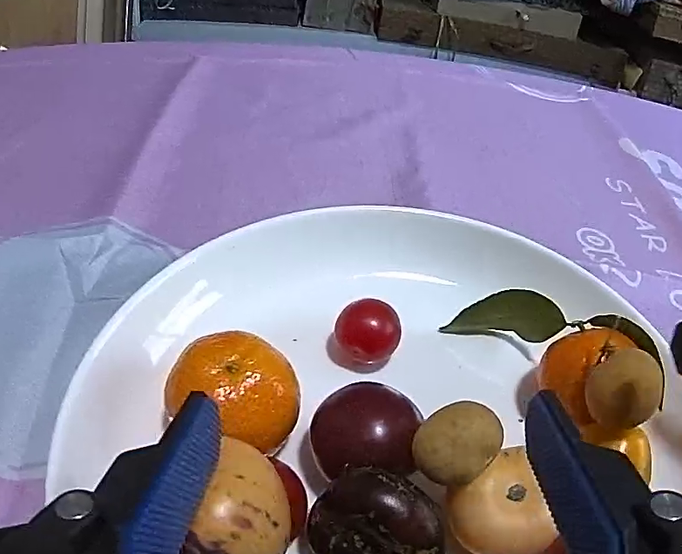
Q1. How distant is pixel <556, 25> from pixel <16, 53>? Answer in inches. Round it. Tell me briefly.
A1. Approximately 43 inches.

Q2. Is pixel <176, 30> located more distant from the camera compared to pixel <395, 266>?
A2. yes

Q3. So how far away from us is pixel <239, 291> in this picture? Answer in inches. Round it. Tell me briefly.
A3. Maybe 9 inches.

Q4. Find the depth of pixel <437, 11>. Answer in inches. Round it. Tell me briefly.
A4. 42 inches, roughly.

